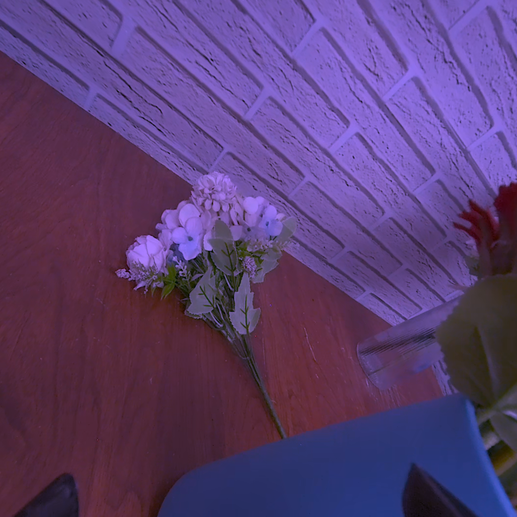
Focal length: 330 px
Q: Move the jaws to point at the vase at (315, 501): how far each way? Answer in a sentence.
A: The move is 0.033 m to the right and 0.059 m down.
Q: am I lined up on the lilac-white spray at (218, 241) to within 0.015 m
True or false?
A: False.
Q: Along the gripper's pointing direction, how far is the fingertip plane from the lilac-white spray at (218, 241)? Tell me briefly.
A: Approx. 0.266 m.
